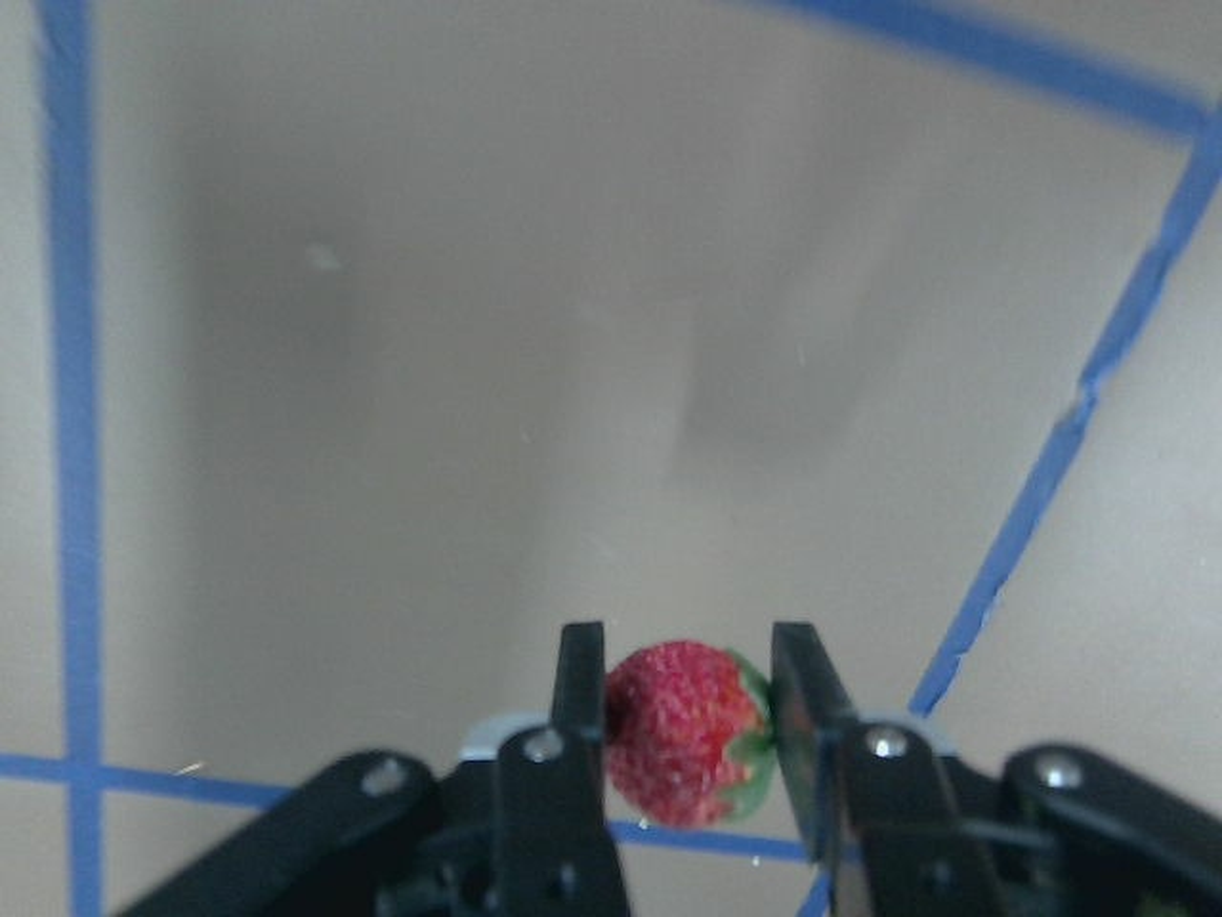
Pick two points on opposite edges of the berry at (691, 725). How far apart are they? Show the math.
Real size ≈ 3.2 cm
Edges: (691, 640), (691, 828)
Size in the image = 828 - 640 = 188 px
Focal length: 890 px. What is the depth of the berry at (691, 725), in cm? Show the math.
Distance from the camera = focal length * real size / size in the image = 890 * 3.2 / 188 = 15.1 cm
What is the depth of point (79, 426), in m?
0.206
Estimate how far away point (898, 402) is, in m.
0.224
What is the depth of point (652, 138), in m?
0.188
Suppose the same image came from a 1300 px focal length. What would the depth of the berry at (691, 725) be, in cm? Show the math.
Distance from the camera = focal length * real size / size in the image = 1300 * 3.2 / 188 = 22.1 cm
